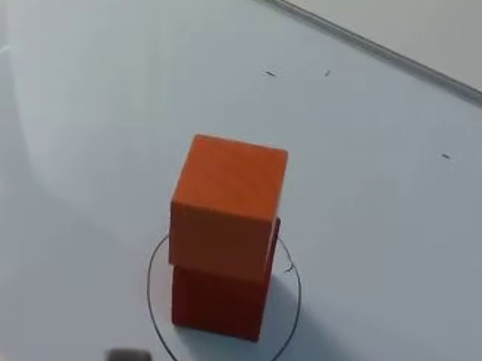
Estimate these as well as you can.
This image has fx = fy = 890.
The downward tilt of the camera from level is 44°.
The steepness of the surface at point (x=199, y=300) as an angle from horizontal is 88°.
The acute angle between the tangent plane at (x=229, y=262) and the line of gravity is 2°.
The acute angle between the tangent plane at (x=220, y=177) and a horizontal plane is 2°.
